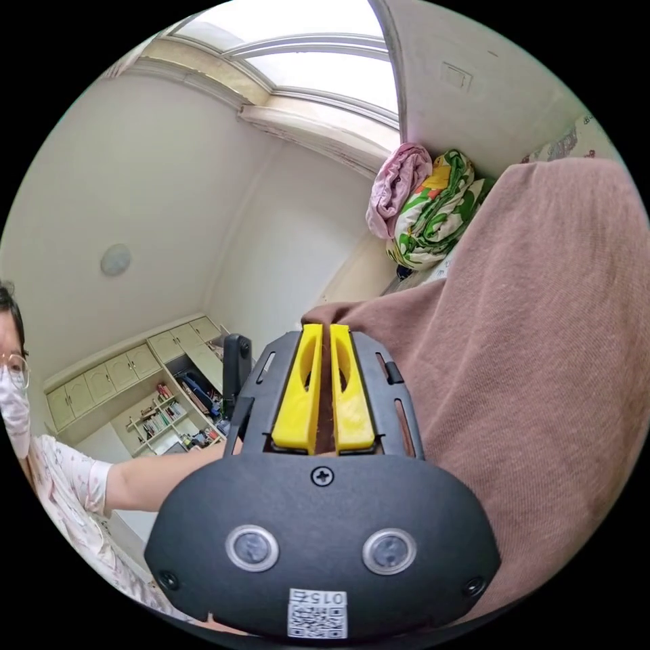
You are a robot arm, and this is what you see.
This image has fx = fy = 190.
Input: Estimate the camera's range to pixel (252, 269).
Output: Seen from the camera, pixel (252, 269) lies at a depth of 353.6 centimeters.
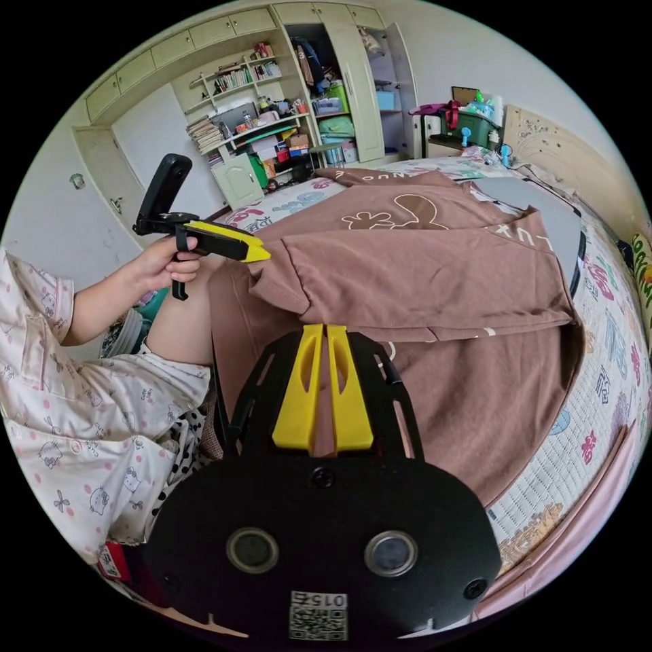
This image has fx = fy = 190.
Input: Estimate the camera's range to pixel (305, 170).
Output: Seen from the camera, pixel (305, 170) lies at a depth of 237.6 centimeters.
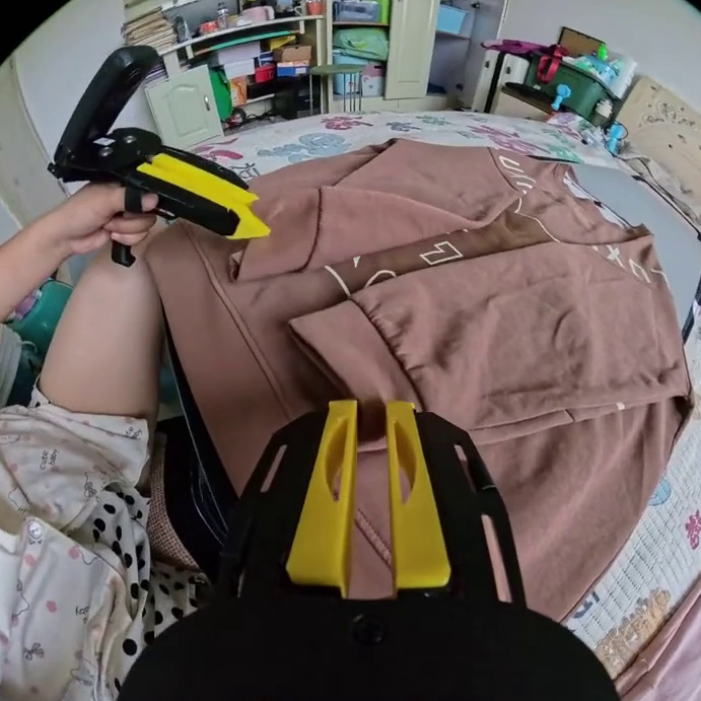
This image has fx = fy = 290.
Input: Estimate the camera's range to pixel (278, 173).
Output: Seen from the camera, pixel (278, 173) lies at a depth of 56.6 centimeters.
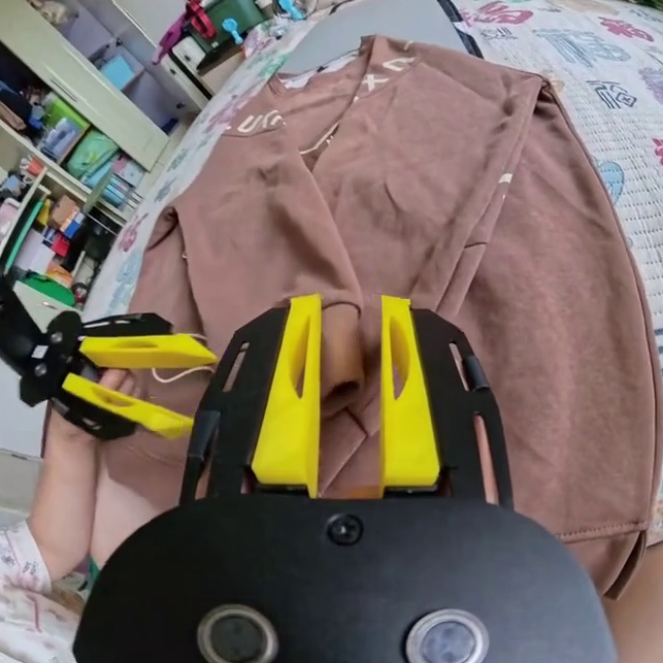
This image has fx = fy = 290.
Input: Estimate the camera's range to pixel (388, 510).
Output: Seen from the camera, pixel (388, 510) lies at a depth of 5.1 centimeters.
